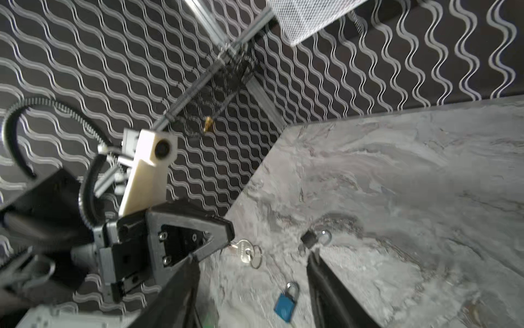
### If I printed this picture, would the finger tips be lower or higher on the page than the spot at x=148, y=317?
higher

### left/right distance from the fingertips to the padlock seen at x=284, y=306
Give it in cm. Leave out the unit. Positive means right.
+6.6

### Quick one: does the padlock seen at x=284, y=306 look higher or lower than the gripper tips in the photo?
lower

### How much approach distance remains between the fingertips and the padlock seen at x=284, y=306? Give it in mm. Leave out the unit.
139

